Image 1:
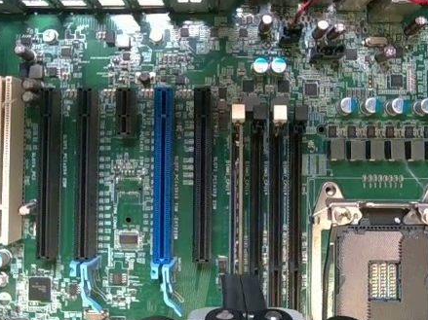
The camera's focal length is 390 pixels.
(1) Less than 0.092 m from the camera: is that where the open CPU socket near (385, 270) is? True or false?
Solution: false
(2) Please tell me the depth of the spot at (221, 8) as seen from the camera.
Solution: 0.205 m
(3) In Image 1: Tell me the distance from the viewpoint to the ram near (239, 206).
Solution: 0.204 m
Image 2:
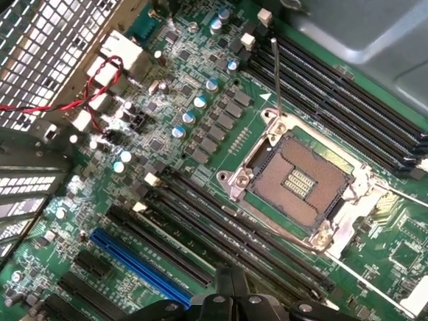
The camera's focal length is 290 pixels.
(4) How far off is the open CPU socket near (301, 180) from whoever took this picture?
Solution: 0.211 m
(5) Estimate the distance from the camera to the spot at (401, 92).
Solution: 0.205 m
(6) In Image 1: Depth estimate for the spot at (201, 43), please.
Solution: 0.205 m
